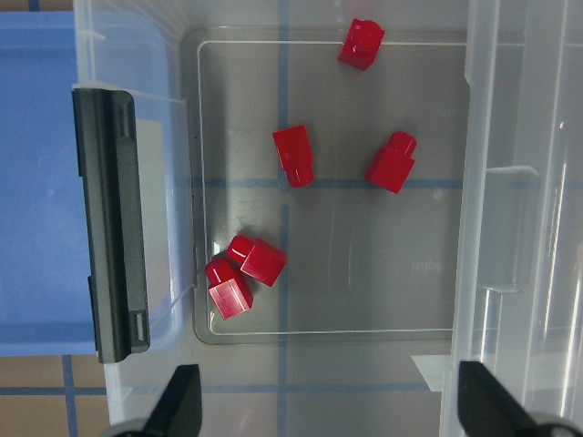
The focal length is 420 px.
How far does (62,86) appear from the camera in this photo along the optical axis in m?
0.413

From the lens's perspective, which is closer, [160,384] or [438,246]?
[160,384]

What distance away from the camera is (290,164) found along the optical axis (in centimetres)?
39.9

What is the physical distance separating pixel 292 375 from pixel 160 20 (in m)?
0.381

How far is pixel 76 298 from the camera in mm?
452

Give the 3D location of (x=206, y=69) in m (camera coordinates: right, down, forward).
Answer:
(-0.086, -0.148, 0.414)

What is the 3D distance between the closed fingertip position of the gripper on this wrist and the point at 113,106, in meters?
0.203

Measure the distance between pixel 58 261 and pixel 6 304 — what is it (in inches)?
3.00

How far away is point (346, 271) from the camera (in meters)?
0.457

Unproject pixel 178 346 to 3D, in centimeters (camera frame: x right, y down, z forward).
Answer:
(-11.6, 12.7, 42.4)

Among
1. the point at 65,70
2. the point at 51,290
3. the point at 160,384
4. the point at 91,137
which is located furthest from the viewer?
the point at 51,290

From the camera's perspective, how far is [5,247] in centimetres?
43.9

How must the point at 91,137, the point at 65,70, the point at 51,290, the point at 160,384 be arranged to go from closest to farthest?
the point at 91,137 → the point at 160,384 → the point at 65,70 → the point at 51,290

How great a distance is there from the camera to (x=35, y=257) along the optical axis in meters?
0.442

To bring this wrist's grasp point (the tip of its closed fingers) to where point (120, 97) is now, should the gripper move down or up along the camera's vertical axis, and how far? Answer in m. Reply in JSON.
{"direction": "up", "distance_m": 0.133}

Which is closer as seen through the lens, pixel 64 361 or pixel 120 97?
pixel 120 97

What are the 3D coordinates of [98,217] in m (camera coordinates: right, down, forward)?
(-0.122, -0.002, 0.265)

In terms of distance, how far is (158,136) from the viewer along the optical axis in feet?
1.153

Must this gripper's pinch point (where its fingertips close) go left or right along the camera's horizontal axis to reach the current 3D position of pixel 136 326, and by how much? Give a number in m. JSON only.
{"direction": "left", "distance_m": 0.120}

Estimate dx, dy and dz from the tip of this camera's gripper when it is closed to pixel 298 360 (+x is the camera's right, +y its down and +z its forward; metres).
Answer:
(-0.007, 0.100, 0.313)

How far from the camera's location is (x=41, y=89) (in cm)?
41.3

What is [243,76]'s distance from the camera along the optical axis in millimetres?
417

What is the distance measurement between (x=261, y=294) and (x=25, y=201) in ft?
0.859

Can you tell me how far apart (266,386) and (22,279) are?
287 mm

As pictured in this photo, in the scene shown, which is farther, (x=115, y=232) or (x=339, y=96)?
(x=339, y=96)

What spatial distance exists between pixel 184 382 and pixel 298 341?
13.81 inches

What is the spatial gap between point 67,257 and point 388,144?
350mm
